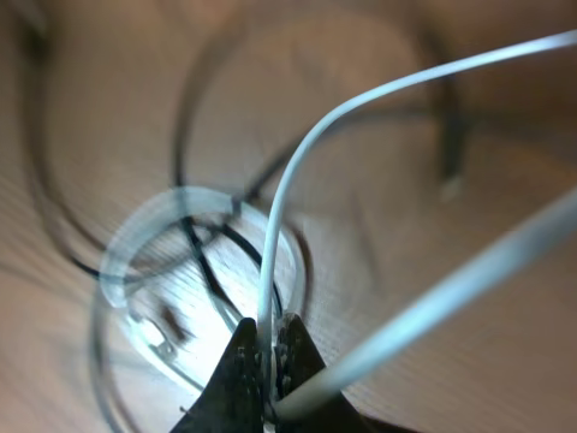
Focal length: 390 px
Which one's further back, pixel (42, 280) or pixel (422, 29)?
From the camera's viewpoint, the farther of pixel (42, 280) and pixel (422, 29) is pixel (42, 280).

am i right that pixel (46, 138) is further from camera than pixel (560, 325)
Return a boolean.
True

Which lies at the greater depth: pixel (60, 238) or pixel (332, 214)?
Comparing pixel (60, 238) with pixel (332, 214), the object at greater depth is pixel (60, 238).

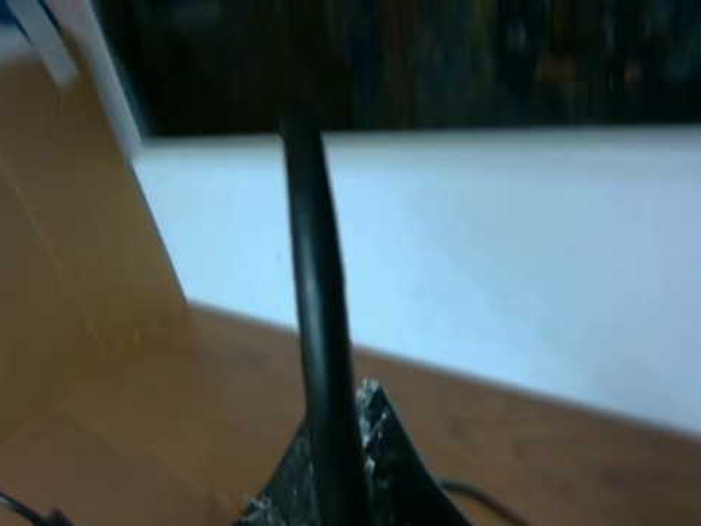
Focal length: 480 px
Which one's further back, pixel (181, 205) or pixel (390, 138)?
From the camera's viewpoint, the farther of pixel (181, 205) and pixel (390, 138) is pixel (181, 205).

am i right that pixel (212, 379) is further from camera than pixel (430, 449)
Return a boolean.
True

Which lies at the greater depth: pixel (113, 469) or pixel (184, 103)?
Comparing pixel (113, 469) with pixel (184, 103), the object at greater depth is pixel (184, 103).

